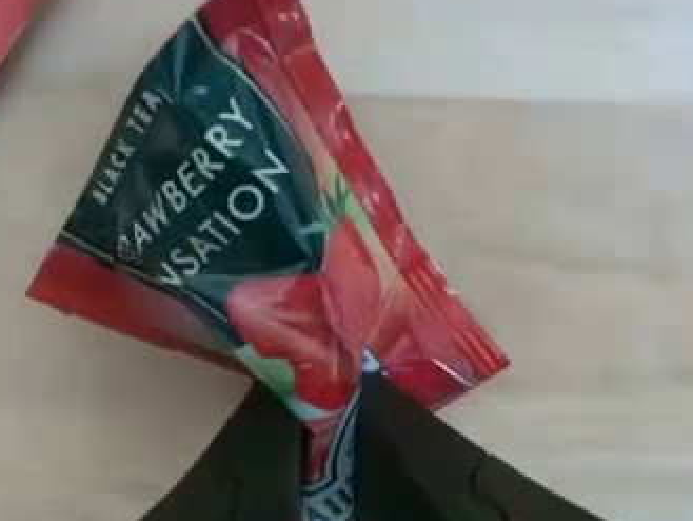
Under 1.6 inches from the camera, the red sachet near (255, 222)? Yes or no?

no

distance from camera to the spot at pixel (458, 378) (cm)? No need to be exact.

about 10 centimetres

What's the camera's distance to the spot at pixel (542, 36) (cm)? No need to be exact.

about 10 centimetres

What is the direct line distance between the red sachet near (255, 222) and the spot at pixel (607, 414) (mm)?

about 60 millimetres

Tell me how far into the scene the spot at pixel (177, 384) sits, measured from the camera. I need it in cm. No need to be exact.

about 9 centimetres

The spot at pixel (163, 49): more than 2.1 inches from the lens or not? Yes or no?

yes

